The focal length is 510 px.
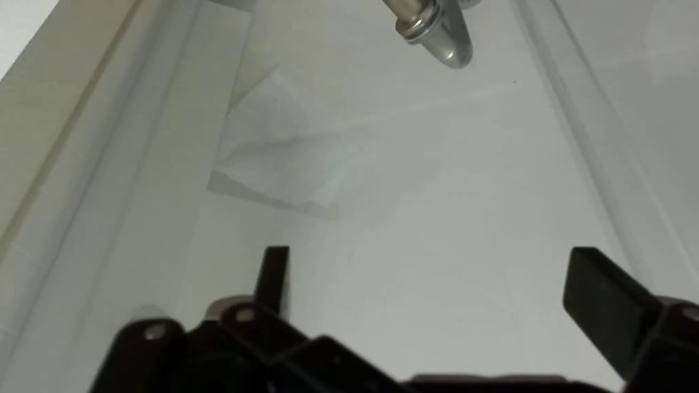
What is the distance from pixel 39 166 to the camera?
29.61 inches

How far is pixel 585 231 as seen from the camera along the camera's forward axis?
1.688ft

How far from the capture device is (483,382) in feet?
0.311

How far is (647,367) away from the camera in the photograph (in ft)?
0.300

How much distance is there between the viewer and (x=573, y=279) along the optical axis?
0.523ft

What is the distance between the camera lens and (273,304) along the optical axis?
4.85 inches

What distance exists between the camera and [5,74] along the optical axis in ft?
2.374

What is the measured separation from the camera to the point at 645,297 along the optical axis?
127mm
